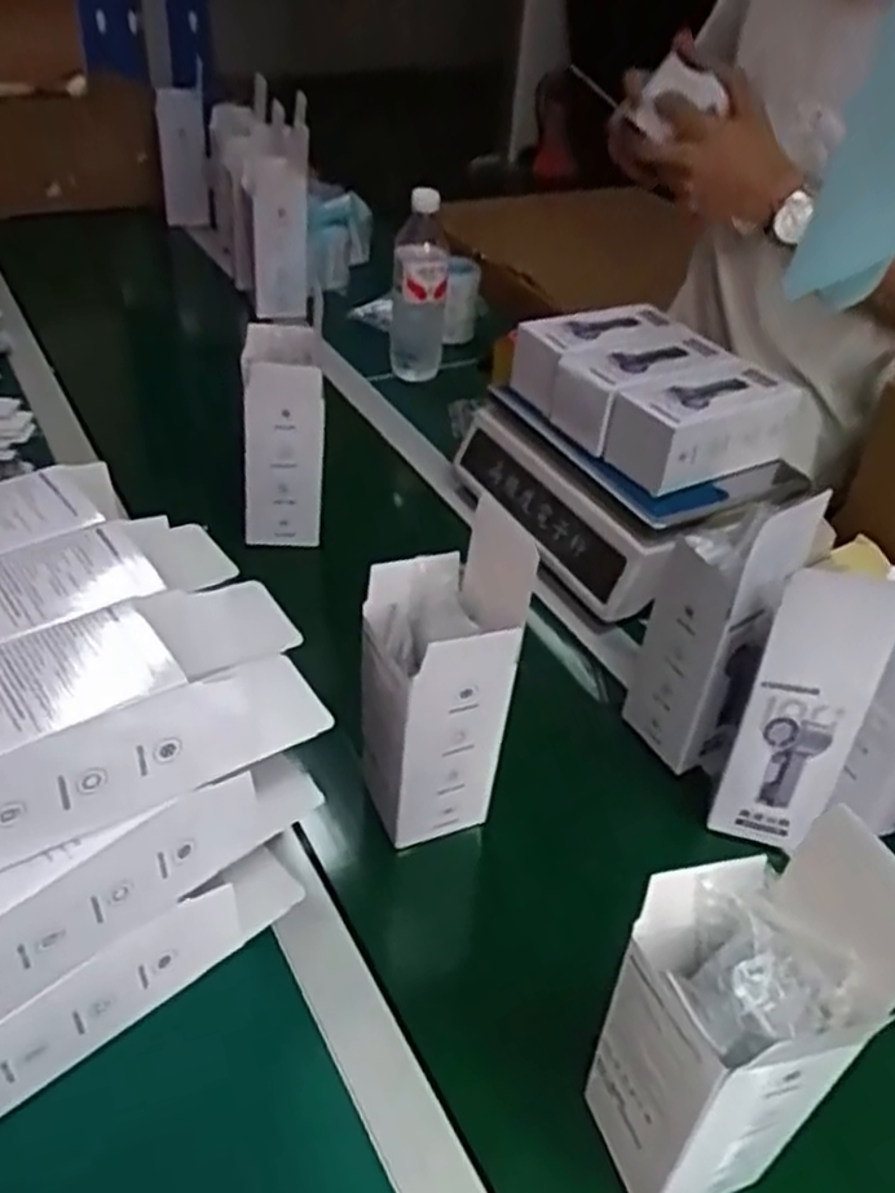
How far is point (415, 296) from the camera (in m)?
1.11
